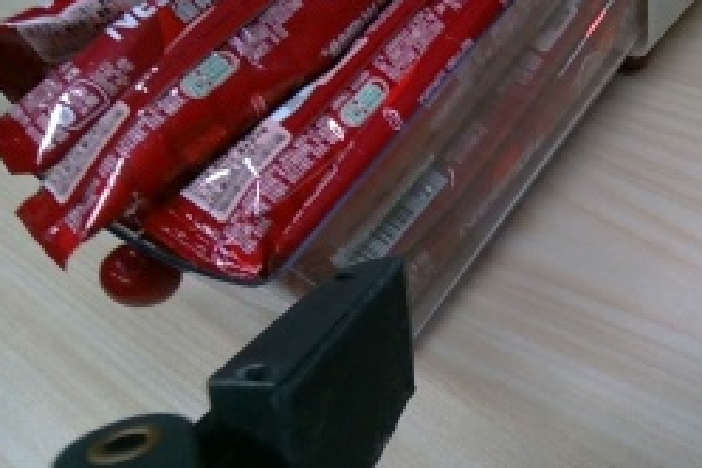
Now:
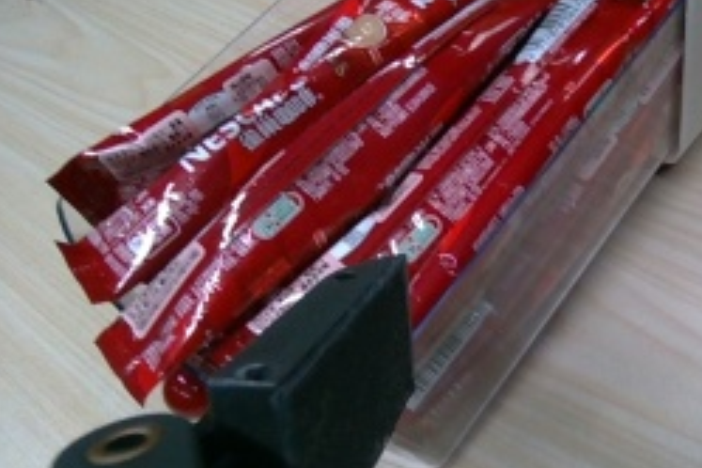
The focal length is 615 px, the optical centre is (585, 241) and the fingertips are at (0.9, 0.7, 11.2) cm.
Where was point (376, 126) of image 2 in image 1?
out of view
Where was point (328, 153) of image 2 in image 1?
[264, 12]
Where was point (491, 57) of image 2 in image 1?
out of view
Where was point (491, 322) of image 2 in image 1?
[446, 196]
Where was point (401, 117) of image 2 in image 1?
out of view
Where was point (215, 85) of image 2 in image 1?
out of view
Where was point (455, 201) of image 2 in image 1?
[402, 64]
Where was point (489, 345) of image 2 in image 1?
[444, 225]
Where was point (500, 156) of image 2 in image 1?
[450, 17]
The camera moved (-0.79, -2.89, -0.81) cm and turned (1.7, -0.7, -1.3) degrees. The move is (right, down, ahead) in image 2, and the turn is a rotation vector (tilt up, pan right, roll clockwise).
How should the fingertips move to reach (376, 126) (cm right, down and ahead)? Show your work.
Same point in image 1: out of view, so can't triangulate
Depth by eye ≈ 15.9 cm
Right of the camera = (x - centre x) · depth / focal length = (376 - 585) · 15.9 / 615 = -5.4 cm
Down from the camera = (y - centre y) · depth / focal length = (126 - 241) · 15.9 / 615 = -3.0 cm
From the fingertips = (right, down, depth) - fingertips = (-5.4, -3.0, 15.9) - (0.9, 0.7, 11.2) = (-6.3, -3.7, 4.7) cm
Between the fingers? no
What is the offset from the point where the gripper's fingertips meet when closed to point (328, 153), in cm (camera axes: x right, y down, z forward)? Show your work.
Same point in image 1: (264, 12)
Lens distortion: small
Corrected for the turn = (264, 12) rotated by (-1.7, 0.7, 1.3) degrees = (282, 27)
Shift in y = 27 - 153 = -126 px
Pixels from centre = 27 - 241 = -214 px
Depth = (focal length · move down - pixels from centre · move ahead) / shift = (615 · (-2.89) - (-214) · (-0.81)) / (-126) = (-1777.35 - 173.34) / (-126) = -1950.69 / (-126) = 15.5 cm
Right of the camera = (x - centre x) · depth / focal length = (328 - 585) · 15.5 / 615 = -6.5 cm
Down from the camera = (y - centre y) · depth / focal length = (153 - 241) · 15.5 / 615 = -2.2 cm
From the fingertips = (right, down, depth) - fingertips = (-6.5, -2.2, 15.5) - (0.9, 0.7, 11.2) = (-7.4, -2.9, 4.3) cm
Between the fingers? no
